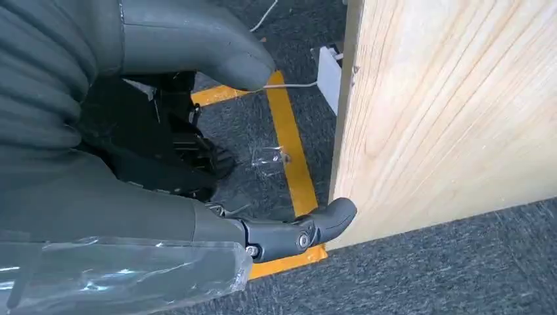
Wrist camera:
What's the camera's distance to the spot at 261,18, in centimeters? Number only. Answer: 108.0
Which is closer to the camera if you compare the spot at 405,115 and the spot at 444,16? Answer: spot at 444,16
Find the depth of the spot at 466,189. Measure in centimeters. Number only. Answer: 40.3
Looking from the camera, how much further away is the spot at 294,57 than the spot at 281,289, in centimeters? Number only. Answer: 32.4
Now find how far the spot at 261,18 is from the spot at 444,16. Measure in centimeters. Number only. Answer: 108.3
